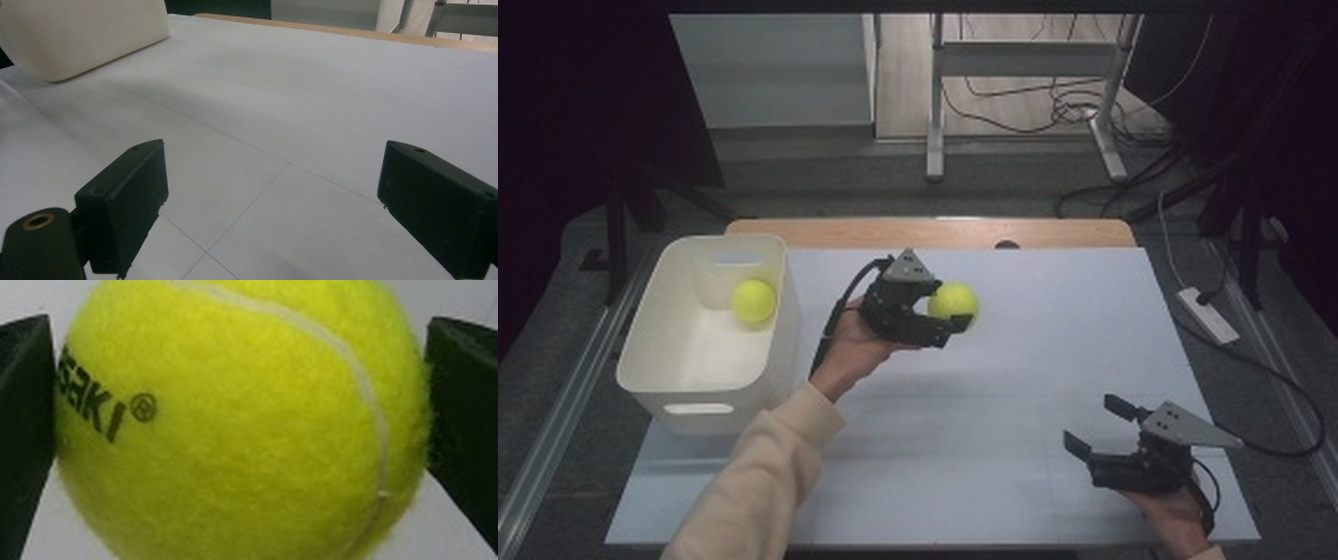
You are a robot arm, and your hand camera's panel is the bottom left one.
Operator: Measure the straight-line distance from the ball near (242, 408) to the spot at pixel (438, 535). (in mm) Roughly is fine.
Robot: 226 mm
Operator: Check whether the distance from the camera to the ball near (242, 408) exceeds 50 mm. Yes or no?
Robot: Yes
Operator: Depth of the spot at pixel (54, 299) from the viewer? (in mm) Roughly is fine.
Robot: 324 mm
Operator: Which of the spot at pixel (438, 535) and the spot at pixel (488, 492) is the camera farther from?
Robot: The spot at pixel (438, 535)
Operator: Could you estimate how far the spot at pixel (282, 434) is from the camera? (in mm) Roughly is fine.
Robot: 68 mm
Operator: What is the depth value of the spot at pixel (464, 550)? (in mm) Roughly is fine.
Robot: 266 mm
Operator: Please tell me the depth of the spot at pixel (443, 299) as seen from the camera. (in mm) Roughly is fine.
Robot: 365 mm
